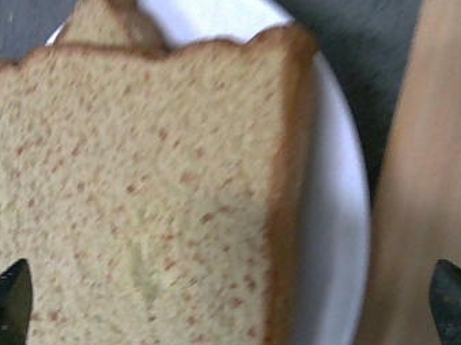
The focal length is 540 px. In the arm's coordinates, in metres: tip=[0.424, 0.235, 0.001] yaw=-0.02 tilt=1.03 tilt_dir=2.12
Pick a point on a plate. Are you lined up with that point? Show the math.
Plate: pixel (339, 189)
Going straight down, the gripper lands at: (352, 287)
Error right in the picture ~ -0.001 m
Error up in the picture ~ 0.027 m
Picture right, in the arm's axes = (cos(yaw), sin(yaw)) = (cos(-0.02), sin(-0.02)) = (1.000, -0.020)
Picture up, in the arm's axes = (-sin(yaw), cos(yaw)) = (0.020, 1.000)
Move = error right * picture right + error up * picture up = -0.001 * (1.000, -0.020) + 0.027 * (0.020, 1.000) = (0.000, 0.027) m
Target = tip + move = (0.424, 0.235) + (0.000, 0.027) = (0.424, 0.262) m
Length of the move = sqrt(0.000**2 + 0.027**2) = 0.027 m
Lined up (within 0.02 m)? 0.027 >= 0.02, so no
